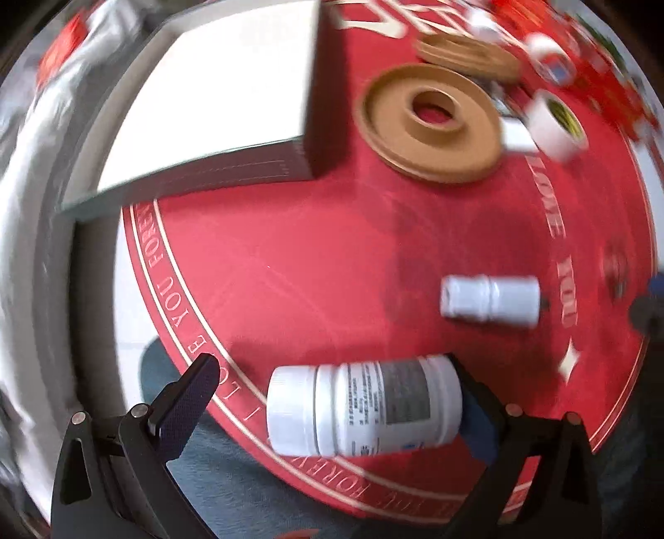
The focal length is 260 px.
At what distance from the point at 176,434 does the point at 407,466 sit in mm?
109

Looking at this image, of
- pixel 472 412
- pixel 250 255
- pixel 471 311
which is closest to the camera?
pixel 472 412

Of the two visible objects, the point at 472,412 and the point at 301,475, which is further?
the point at 301,475

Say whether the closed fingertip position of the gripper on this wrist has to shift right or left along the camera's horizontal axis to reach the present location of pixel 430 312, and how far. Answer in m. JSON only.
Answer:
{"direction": "right", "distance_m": 0.049}

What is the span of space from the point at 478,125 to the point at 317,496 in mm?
225

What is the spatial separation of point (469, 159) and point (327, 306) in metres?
0.105

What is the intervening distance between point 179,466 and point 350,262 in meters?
0.163

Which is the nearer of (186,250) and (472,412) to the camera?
(472,412)

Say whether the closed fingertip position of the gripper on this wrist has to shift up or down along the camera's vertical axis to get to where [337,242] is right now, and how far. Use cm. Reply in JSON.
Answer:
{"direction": "up", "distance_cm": 5.4}

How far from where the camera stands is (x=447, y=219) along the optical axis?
0.114m

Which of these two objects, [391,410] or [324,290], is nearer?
[391,410]

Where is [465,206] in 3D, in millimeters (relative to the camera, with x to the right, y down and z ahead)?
(73, -40, 114)

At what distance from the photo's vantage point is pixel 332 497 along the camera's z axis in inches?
4.07

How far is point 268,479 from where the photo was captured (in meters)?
0.108

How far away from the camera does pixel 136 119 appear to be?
4.61 inches

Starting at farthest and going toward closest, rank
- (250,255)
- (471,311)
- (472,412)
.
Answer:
(250,255) > (471,311) > (472,412)

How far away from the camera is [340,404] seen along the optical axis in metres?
0.079

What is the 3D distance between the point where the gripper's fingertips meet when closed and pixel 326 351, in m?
0.018

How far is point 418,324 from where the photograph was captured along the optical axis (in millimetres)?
111

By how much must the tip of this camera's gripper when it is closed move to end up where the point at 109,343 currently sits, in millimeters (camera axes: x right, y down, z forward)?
(-546, 117, 330)

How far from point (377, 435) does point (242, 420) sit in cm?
7.4

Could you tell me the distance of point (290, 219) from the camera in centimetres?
12.1

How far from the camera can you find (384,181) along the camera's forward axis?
0.119 meters

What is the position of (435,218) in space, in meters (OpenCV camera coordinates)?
(0.054, -0.032, 0.115)

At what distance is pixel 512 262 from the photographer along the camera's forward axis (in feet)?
0.357

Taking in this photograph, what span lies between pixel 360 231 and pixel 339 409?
0.078 m

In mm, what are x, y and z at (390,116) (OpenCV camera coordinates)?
(36, -93, 116)
